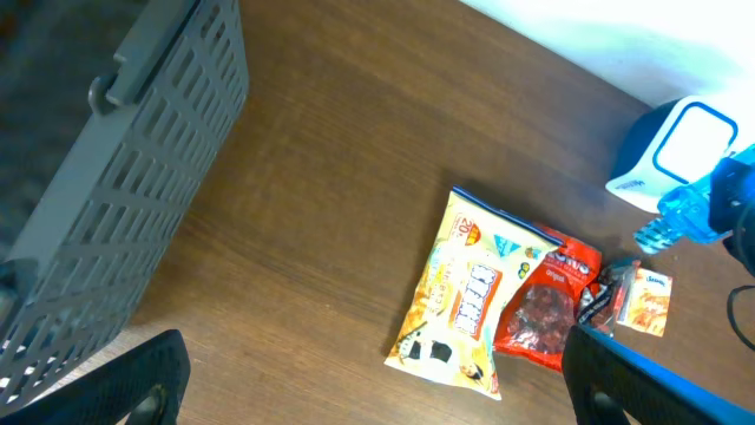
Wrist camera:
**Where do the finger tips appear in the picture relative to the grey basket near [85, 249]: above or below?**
Below

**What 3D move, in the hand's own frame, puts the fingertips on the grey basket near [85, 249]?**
Left: 182 mm, down: 51 mm, forward: 130 mm

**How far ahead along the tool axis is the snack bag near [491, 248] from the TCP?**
About 301 mm

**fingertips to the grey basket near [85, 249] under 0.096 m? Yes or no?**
No

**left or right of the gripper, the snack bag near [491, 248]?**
Right

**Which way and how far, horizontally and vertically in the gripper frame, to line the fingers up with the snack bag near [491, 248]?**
Right: 126 mm, down: 154 mm

